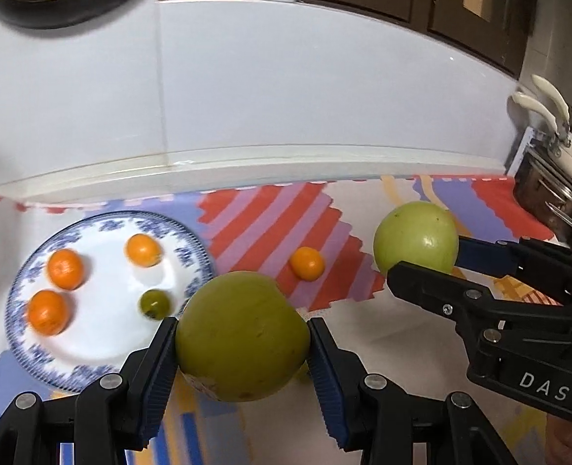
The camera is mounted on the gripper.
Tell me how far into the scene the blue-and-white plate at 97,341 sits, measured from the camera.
0.207 meters.
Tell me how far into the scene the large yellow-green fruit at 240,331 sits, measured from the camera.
0.089 meters.
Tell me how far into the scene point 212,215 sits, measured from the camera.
0.351 meters.
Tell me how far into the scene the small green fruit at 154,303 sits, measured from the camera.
0.222 meters.
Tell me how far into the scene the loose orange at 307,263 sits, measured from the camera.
0.285 meters.
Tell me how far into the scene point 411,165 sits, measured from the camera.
0.463 meters.
